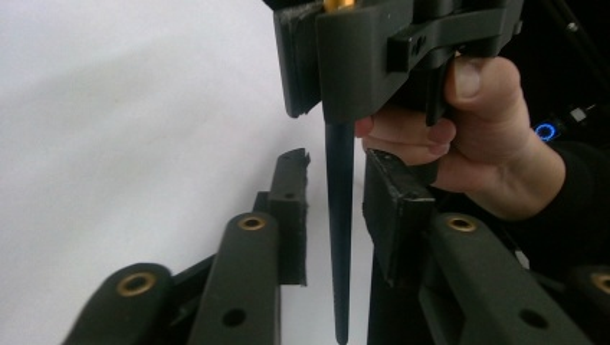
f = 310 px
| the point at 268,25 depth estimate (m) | 0.390 |
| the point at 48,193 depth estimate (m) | 0.145 |
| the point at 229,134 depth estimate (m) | 0.249 |
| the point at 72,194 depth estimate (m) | 0.152 |
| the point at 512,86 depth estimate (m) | 0.142 |
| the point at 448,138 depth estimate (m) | 0.168 |
